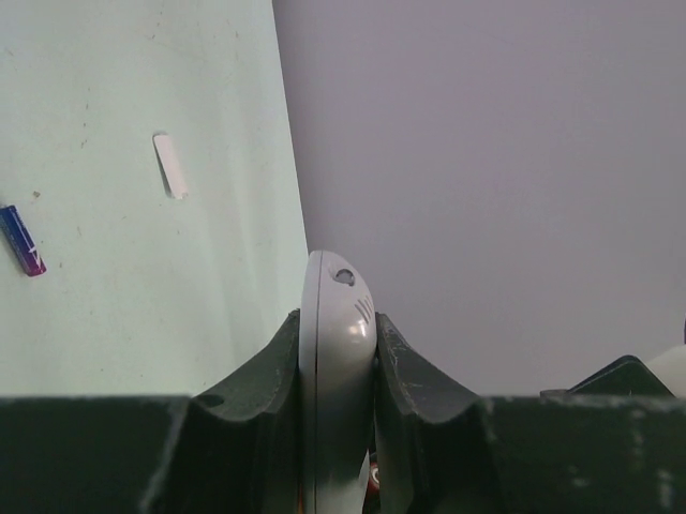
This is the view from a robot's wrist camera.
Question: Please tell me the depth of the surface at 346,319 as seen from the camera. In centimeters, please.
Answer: 9.9 cm.

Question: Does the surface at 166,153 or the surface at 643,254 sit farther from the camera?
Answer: The surface at 643,254.

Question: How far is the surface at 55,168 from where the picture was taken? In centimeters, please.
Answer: 27.6 cm.

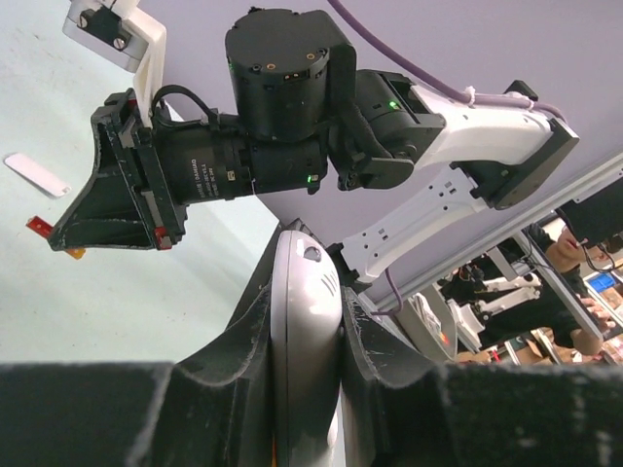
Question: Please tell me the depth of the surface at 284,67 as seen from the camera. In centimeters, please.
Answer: 19.7 cm.

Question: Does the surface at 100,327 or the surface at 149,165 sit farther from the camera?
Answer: The surface at 100,327.

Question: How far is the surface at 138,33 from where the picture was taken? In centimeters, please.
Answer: 20.8 cm.

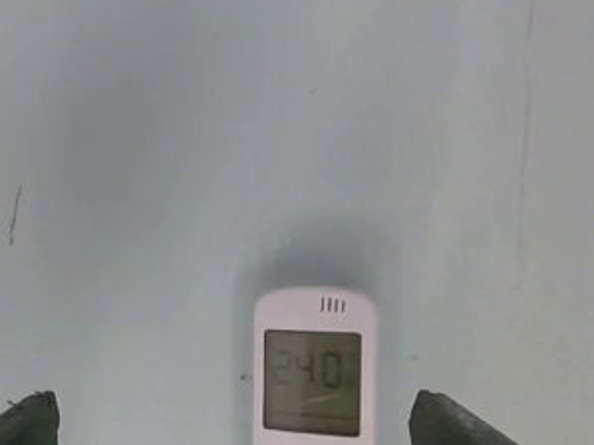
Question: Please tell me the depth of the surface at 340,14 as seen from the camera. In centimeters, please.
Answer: 29.7 cm.

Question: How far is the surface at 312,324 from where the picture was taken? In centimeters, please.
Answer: 27.1 cm.

